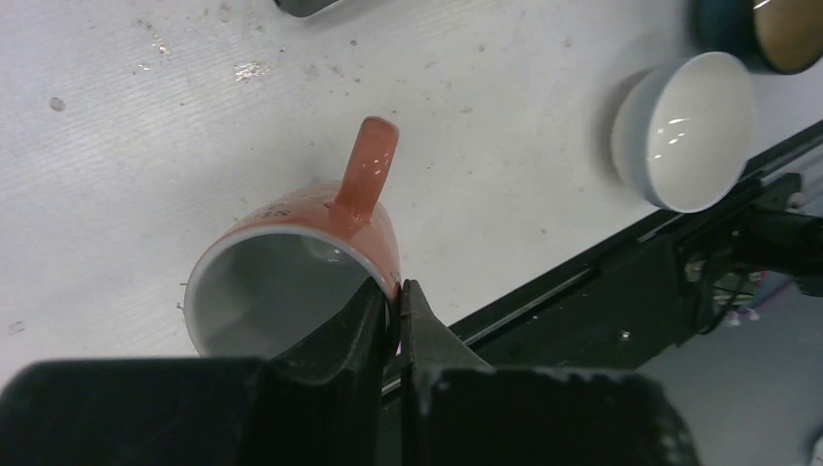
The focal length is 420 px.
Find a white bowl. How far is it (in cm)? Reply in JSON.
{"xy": [684, 121], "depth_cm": 34.9}
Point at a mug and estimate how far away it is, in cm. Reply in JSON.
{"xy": [281, 272], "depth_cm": 17.6}
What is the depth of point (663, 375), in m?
0.468
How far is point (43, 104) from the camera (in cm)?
21.6
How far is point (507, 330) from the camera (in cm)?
37.1
